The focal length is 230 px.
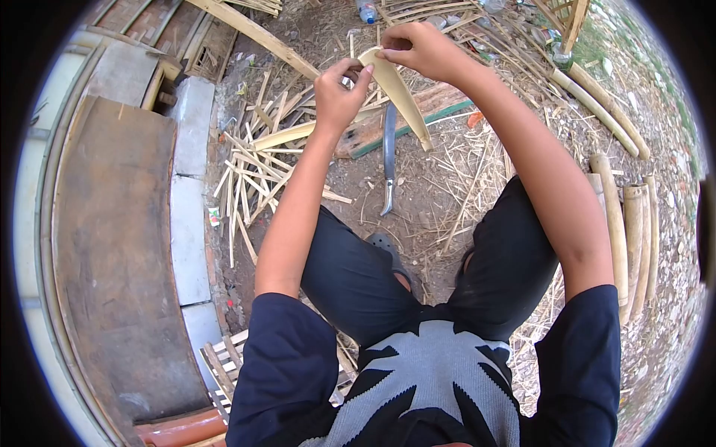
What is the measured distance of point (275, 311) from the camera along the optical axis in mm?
260

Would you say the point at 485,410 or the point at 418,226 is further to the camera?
the point at 418,226

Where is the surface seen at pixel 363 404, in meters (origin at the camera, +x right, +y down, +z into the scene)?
(-0.001, 0.215, 0.223)

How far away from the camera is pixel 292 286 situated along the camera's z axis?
30.9 centimetres

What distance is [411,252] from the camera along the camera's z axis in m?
0.75

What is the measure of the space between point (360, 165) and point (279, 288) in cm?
62.6

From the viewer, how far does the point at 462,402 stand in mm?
189

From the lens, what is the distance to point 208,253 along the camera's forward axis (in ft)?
3.11

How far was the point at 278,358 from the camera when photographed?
211 millimetres

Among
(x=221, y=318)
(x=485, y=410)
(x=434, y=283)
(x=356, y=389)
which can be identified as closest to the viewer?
(x=485, y=410)

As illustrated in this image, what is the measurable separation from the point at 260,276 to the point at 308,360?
0.14 meters

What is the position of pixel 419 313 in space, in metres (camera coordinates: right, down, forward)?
(0.125, 0.186, 0.483)

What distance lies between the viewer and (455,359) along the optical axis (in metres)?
0.26

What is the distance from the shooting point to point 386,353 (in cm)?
36.5

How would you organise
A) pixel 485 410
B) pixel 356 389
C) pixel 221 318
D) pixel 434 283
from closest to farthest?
1. pixel 485 410
2. pixel 356 389
3. pixel 434 283
4. pixel 221 318

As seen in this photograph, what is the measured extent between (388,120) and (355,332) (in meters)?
0.65

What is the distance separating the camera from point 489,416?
0.525 ft

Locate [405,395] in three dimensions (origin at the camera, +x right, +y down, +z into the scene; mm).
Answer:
(52, 206, 229)

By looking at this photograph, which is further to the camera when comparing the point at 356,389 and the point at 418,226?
the point at 418,226

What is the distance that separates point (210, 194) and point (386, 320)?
105.9 centimetres

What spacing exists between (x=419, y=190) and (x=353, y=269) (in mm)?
454

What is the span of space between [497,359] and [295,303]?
349 mm
